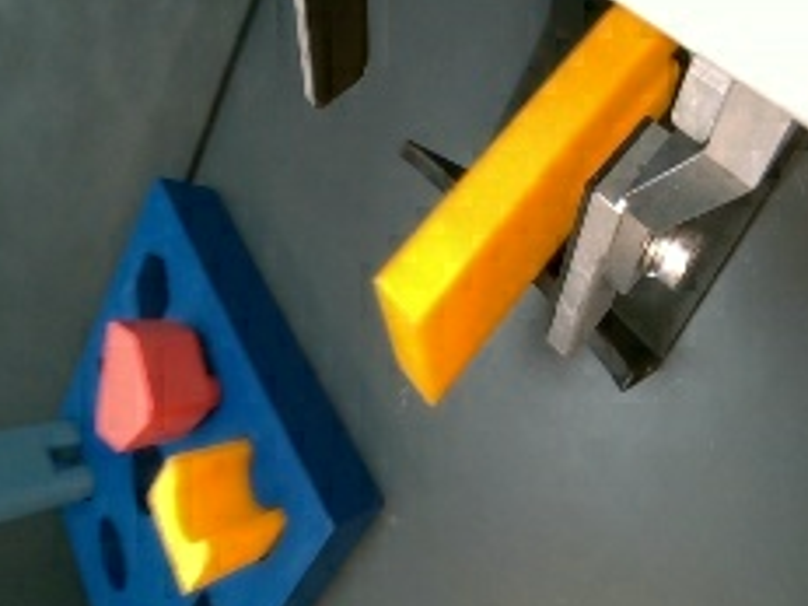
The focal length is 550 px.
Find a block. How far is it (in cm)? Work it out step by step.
Position in the image: (208, 520)
Edges: (162, 535), (249, 491)
Apparent size = √((249 − 162)² + (535 − 491)²) = 97 px
Real size ≈ 5.1 cm
Distance from the camera = focal length × real size ÷ apparent size = 550 × 5.1 ÷ 97 = 28.9 cm
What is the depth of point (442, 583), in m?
0.312
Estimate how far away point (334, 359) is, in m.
0.357
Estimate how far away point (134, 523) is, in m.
0.389
